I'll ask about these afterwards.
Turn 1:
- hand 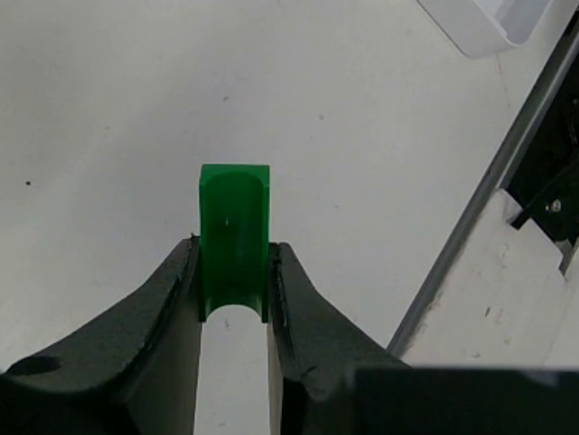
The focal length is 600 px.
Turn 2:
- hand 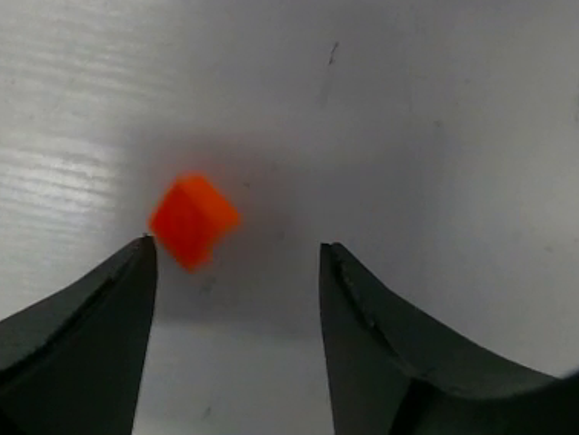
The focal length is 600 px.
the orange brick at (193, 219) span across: 1.9 cm
